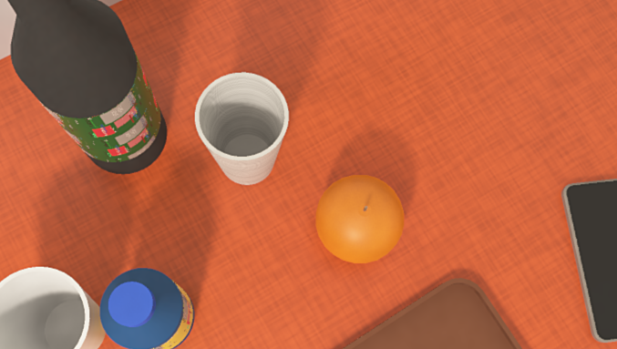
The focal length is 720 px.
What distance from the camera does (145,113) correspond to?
56.1cm

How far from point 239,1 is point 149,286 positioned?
31.2 centimetres

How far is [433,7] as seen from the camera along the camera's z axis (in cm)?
70.3

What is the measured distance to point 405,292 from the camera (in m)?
0.629

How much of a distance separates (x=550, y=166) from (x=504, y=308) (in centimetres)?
14.1

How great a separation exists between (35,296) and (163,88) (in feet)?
0.719

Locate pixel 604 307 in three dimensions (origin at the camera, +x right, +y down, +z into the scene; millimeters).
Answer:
(259, 116, 625)

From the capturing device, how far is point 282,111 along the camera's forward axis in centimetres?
55.6

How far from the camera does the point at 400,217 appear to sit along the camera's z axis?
0.590 m

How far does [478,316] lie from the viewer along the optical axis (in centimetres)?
62.3

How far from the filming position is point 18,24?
1.406ft

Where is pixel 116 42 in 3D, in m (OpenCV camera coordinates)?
(-0.125, -0.086, 0.466)

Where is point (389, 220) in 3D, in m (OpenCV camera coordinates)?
(0.066, 0.037, 0.580)

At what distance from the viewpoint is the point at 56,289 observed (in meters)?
0.570

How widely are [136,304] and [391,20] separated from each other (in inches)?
14.69

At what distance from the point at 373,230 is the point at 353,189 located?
1.44 inches

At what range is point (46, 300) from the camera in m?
0.584
